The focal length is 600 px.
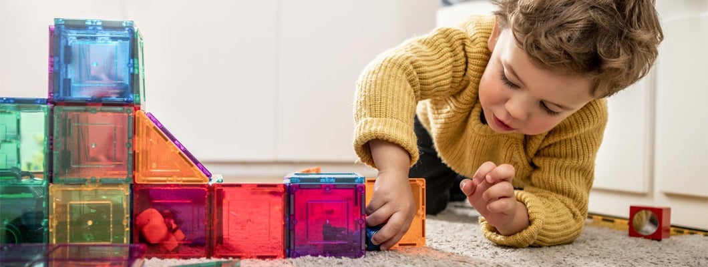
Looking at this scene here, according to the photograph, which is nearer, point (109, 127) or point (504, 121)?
point (109, 127)

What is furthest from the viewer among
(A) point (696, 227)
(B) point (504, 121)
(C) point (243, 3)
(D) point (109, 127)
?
(C) point (243, 3)

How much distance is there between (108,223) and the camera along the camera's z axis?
62 cm

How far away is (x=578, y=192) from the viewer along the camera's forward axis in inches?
34.6

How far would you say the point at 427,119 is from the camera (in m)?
1.15

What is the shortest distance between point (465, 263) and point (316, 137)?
947 millimetres

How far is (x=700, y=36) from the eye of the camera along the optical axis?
983 mm

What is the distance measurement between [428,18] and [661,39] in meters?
0.89

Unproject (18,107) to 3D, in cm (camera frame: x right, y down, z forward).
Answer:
(-35, -3, 62)

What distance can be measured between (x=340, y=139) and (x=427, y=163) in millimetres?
358

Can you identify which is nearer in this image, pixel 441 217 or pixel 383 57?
pixel 383 57

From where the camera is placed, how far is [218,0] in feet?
4.70

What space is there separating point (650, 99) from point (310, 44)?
31.2 inches

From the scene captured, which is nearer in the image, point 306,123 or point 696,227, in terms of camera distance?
point 696,227

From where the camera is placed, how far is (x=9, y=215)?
613mm

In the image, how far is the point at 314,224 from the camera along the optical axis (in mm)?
649

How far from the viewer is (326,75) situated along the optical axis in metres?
1.53

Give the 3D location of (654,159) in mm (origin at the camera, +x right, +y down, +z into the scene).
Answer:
(538, 47, 1069)

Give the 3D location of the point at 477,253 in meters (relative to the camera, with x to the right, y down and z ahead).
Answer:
(0.15, 0.14, 0.72)

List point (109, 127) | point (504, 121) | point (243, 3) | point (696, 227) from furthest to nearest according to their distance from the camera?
point (243, 3) → point (696, 227) → point (504, 121) → point (109, 127)

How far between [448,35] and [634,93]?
1.35 feet

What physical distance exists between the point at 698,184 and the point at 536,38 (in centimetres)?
51

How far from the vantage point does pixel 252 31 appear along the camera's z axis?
146cm
